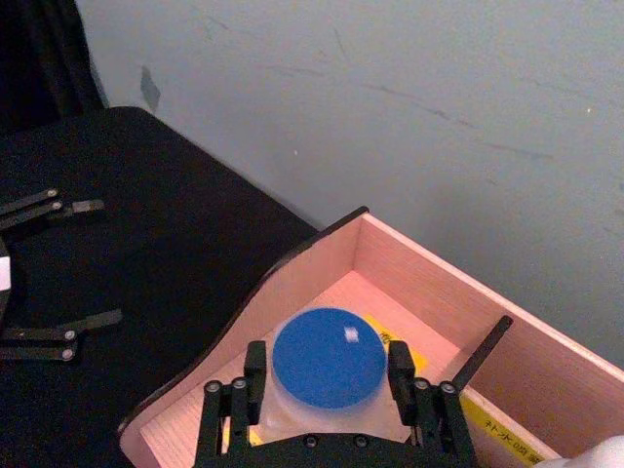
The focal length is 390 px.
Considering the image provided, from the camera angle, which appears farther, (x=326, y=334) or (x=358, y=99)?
(x=358, y=99)

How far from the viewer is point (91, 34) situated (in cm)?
67.9

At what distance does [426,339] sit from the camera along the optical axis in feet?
0.82

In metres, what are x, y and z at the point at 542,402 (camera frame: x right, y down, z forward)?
(0.132, 0.095, 0.215)

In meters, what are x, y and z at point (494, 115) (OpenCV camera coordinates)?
(0.124, -0.080, 0.256)

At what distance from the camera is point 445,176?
0.31m

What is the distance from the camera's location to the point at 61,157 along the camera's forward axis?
0.54 meters

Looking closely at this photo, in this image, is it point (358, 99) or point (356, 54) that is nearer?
point (356, 54)

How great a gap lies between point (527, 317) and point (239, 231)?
0.32 m

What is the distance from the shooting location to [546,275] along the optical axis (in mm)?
283

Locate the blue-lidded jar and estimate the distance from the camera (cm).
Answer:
(329, 357), 15.2 cm

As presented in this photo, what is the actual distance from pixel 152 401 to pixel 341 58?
0.29 metres

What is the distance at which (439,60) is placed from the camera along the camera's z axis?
0.27m

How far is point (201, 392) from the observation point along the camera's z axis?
216 mm

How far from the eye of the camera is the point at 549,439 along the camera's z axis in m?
0.22

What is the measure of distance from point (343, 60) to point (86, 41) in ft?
2.06

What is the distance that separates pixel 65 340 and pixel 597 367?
26.9 cm

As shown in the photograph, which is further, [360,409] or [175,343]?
[175,343]
